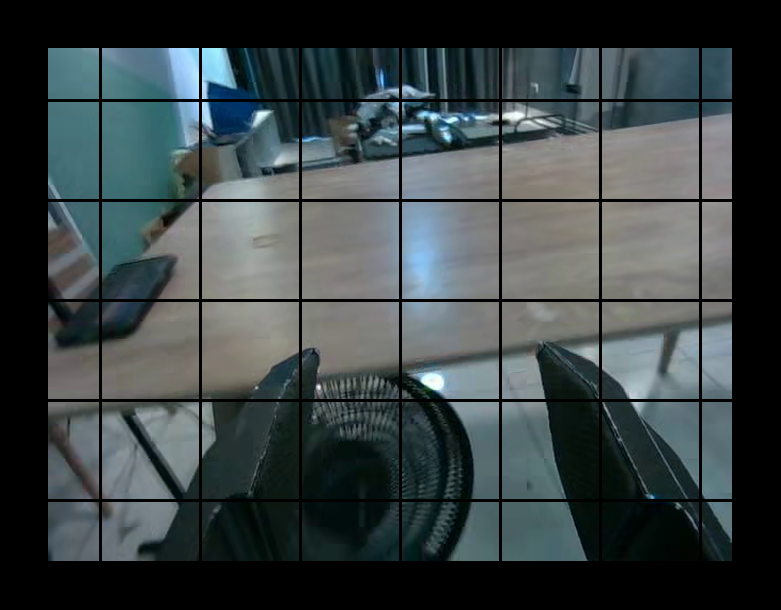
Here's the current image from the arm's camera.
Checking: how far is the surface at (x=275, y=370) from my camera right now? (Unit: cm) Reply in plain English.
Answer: I'd say 10cm.
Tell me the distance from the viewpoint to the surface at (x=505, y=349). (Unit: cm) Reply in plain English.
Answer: It's 30cm away.
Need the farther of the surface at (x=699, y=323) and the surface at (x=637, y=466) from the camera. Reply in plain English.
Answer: Probably the surface at (x=699, y=323).
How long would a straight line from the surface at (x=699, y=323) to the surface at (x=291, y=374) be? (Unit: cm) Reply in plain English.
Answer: ~32cm
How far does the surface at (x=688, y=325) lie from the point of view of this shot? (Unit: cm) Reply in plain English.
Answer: The surface at (x=688, y=325) sits about 31cm away.
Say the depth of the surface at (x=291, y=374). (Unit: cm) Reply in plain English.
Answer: About 9cm.
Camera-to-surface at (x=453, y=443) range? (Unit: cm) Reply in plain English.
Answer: I'd say 60cm.
